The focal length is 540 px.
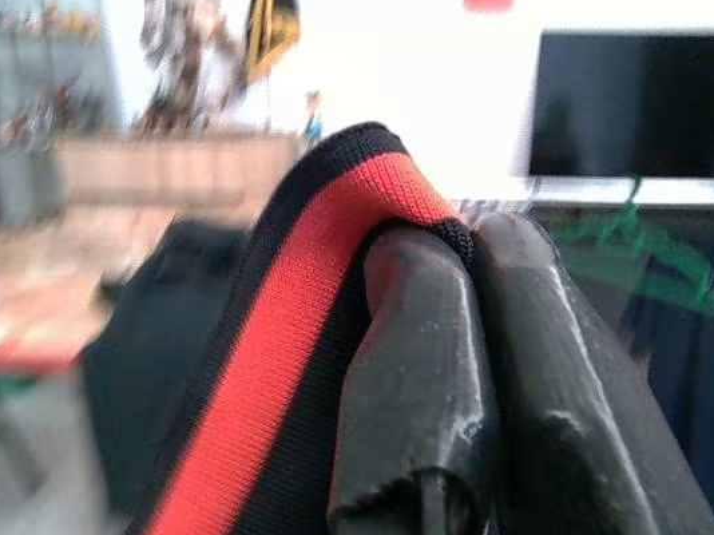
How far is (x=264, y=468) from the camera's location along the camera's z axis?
0.09m

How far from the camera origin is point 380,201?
89 millimetres

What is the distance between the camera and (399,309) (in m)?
0.07

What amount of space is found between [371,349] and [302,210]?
0.123ft

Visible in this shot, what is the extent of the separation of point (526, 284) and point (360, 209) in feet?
0.10

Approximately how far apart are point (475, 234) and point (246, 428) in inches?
1.98

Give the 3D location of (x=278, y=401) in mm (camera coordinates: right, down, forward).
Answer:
(-13, 23, 91)

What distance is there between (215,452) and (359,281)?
37mm

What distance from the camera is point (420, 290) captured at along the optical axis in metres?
0.07

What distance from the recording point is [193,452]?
0.09 meters

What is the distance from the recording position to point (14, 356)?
639 millimetres

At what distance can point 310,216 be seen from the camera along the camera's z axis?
3.70 inches

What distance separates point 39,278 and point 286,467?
1.03 metres

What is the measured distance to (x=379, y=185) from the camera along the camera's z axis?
0.294ft

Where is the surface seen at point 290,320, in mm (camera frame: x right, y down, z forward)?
(-11, 9, 94)

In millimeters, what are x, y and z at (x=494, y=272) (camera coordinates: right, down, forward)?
(20, 1, 79)

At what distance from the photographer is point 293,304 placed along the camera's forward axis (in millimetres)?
94

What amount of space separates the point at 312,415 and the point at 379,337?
1.20 inches
